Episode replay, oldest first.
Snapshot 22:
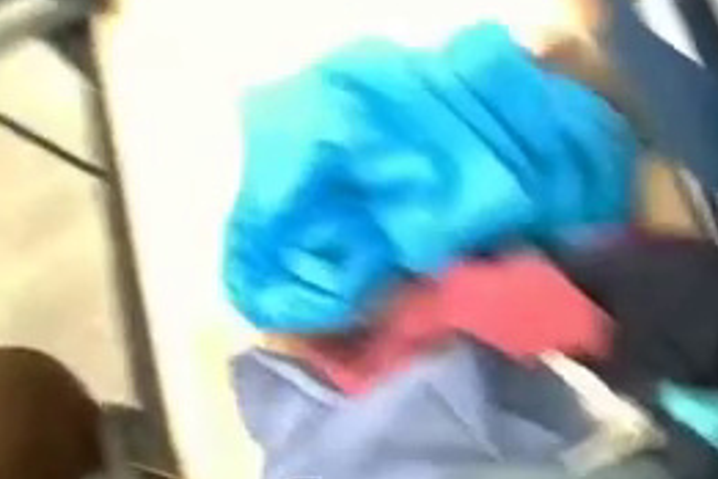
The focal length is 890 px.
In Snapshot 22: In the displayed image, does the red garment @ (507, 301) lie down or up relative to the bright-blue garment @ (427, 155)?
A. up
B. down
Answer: B
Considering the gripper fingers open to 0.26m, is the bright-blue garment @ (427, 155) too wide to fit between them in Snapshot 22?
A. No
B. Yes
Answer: A
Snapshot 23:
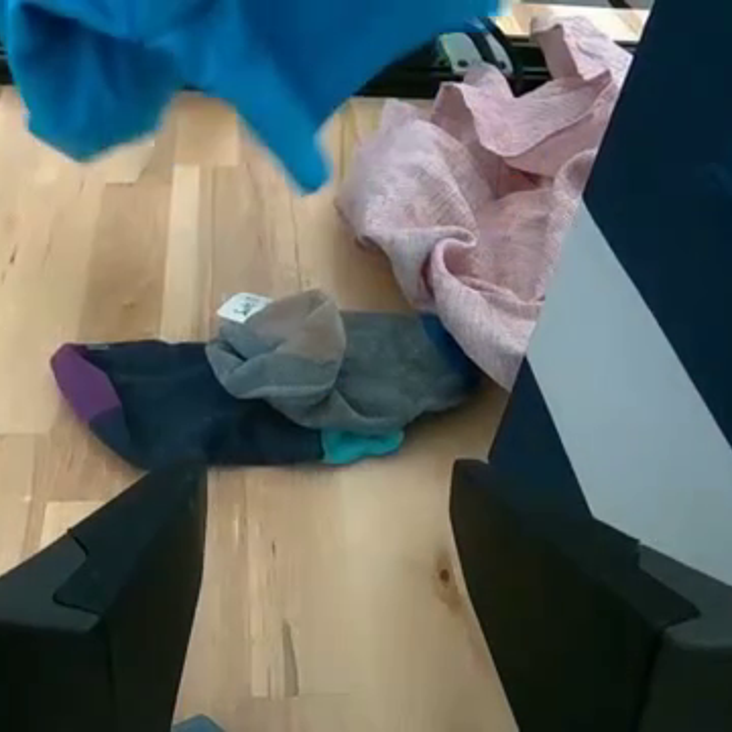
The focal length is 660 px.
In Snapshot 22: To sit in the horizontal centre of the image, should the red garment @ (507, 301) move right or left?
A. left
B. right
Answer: A
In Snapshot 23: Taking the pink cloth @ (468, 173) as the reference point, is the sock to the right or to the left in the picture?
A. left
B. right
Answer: A
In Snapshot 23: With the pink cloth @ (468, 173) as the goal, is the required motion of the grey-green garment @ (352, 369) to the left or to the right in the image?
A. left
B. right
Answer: B
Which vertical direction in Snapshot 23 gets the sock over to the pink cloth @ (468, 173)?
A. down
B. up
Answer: B
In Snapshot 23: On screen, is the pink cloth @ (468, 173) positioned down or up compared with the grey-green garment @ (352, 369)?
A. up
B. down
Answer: A
